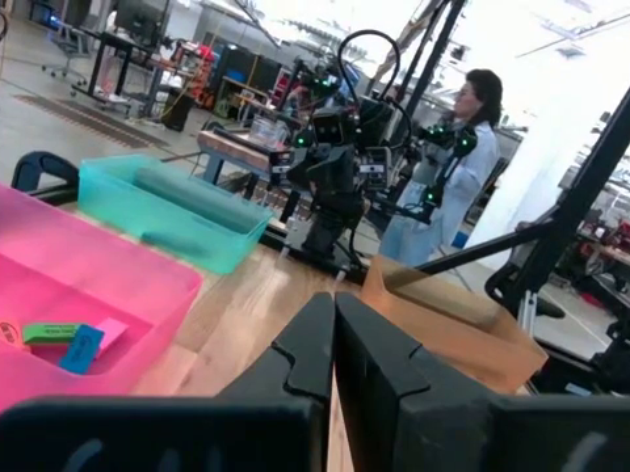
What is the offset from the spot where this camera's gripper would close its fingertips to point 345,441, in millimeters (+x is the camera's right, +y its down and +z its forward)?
(21, 164, 269)

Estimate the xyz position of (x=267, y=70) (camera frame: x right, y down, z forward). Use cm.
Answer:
(-53.1, -182.6, 467.1)

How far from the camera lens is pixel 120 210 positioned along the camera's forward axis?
58.1 centimetres

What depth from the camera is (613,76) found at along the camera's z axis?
434.1 cm

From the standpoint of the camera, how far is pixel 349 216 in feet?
2.46

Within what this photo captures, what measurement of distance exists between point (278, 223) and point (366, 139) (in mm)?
319

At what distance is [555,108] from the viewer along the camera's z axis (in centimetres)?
462.4

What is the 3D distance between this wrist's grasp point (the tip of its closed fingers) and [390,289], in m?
0.67

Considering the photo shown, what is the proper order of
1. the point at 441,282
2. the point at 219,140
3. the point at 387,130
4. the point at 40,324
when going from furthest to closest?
the point at 219,140 → the point at 441,282 → the point at 387,130 → the point at 40,324

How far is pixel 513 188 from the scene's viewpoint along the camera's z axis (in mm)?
4893

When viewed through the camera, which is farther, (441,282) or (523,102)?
(523,102)

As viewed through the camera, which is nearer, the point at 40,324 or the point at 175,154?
the point at 40,324

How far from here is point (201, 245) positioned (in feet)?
1.90

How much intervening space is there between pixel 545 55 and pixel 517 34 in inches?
14.45

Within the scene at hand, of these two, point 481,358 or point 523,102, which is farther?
point 523,102

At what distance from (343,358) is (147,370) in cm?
31.9

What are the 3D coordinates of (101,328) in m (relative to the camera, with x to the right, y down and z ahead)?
(-0.189, 0.082, 0.368)

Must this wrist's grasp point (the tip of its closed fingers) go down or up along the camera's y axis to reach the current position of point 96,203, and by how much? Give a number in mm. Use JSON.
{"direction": "up", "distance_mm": 65}

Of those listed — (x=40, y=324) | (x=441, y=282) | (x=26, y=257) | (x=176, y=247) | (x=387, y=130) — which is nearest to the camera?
(x=40, y=324)

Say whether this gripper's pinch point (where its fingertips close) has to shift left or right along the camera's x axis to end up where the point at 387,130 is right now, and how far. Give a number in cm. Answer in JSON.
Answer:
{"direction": "right", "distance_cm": 10.4}

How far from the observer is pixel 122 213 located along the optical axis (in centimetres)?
58.1

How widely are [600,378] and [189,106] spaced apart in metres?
5.28

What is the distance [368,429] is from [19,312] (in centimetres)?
38.7

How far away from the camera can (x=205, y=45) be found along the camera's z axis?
15.559ft

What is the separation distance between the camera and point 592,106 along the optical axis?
14.679 feet

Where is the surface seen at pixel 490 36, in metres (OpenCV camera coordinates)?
(1.872, -2.144, 4.606)

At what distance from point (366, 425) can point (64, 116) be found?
223.44 inches
